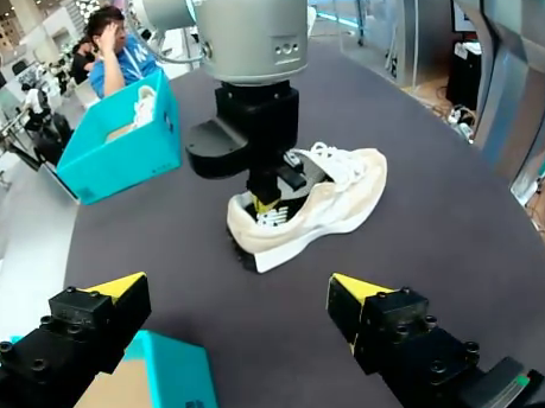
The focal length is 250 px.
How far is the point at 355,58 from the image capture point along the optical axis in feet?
7.79

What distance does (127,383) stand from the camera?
0.27m

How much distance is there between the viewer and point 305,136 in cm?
54.6

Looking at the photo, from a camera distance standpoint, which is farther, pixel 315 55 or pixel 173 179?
pixel 315 55

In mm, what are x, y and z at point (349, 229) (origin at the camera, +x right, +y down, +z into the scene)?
(121, 41, 380)

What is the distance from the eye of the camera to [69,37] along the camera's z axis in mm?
3910

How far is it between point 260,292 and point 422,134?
0.47 metres

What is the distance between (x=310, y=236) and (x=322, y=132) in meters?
0.28

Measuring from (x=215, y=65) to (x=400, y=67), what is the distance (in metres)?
2.27

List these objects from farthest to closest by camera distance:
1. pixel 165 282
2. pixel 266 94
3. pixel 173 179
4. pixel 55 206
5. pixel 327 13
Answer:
pixel 327 13, pixel 55 206, pixel 173 179, pixel 165 282, pixel 266 94

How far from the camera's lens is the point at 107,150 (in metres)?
0.45

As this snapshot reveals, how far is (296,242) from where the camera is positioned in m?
0.37

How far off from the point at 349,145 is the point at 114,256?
54.2 cm

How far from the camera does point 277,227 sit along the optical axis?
0.32 meters

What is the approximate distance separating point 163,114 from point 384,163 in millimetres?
501

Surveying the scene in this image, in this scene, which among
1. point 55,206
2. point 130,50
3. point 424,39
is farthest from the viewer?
point 424,39

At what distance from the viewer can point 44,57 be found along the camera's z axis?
379.6cm

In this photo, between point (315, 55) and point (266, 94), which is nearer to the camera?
point (266, 94)

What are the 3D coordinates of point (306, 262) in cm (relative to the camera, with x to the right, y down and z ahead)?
(5.3, 8.9, 37.4)

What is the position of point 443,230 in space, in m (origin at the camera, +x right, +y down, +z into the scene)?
(0.290, 0.051, 0.352)

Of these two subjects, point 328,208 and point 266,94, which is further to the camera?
point 328,208

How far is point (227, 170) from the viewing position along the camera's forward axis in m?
0.23

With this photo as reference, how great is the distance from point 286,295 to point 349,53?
298.1cm
